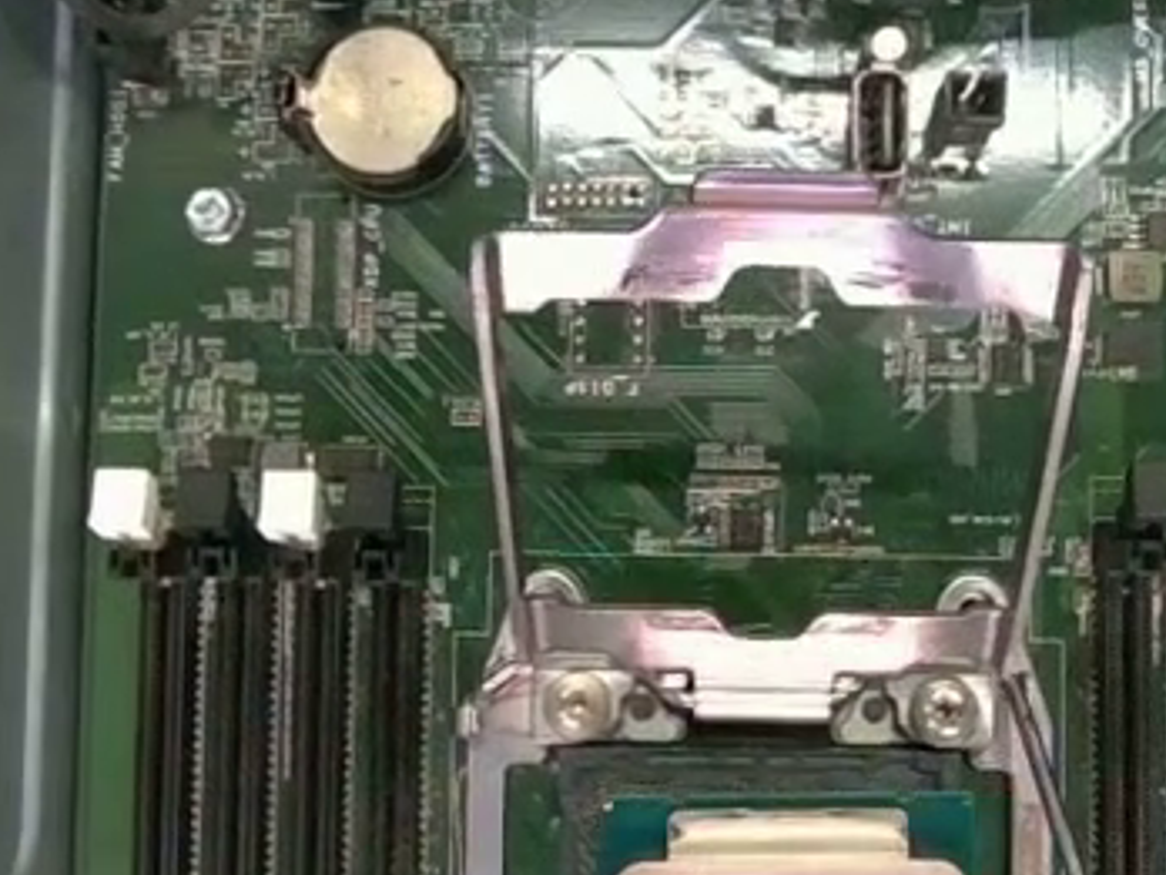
If I add a logo on one half, which half makes it overlap the coin battery located at <380, 98>, left or right? Answer in JSON.
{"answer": "left"}
If the photo were mistakenly rotated 180 degrees and then flipped top-to-bottom, which side of centre would the coin battery located at <380, 98> be on, left or right? Answer in JSON.
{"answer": "right"}
